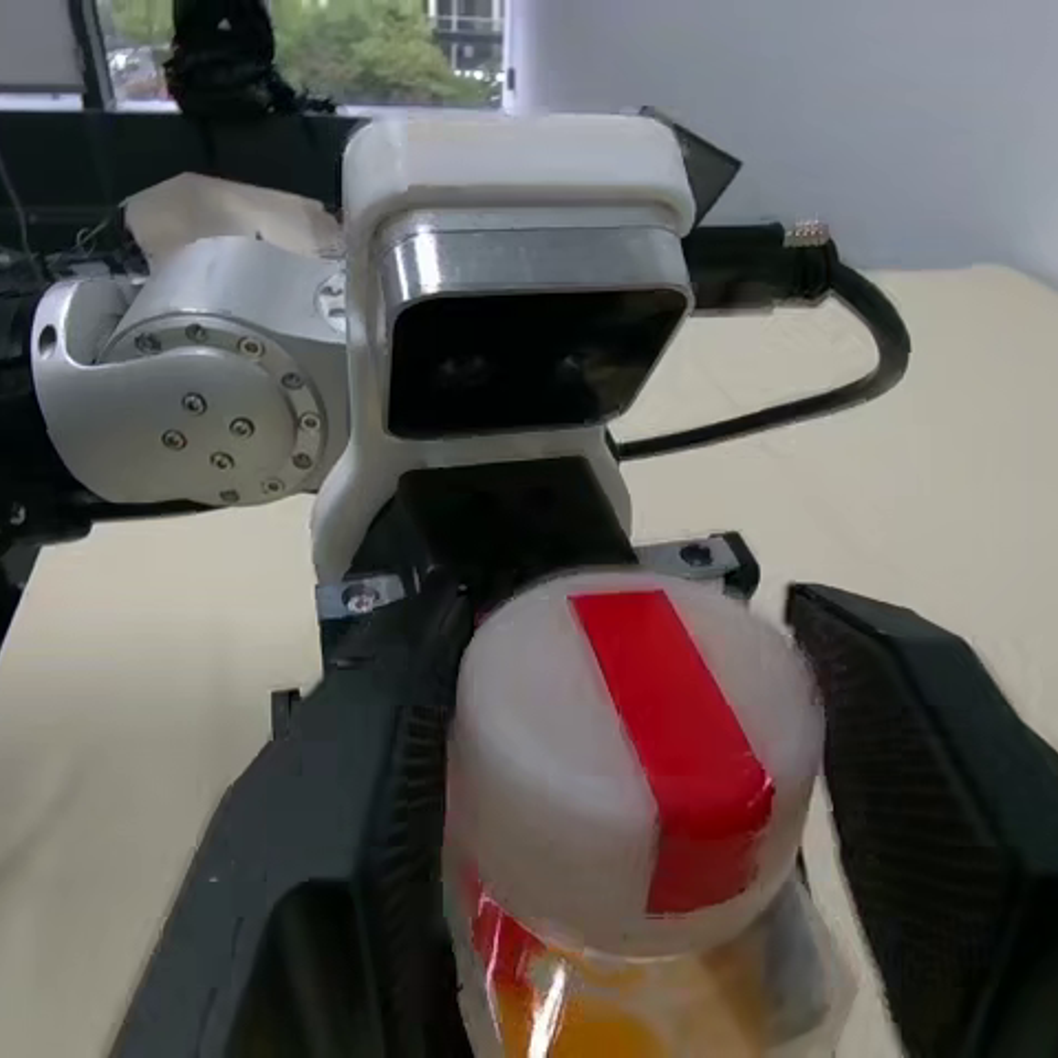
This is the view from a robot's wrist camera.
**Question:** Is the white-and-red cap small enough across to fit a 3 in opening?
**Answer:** yes

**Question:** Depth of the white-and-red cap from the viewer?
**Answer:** 3.3 in

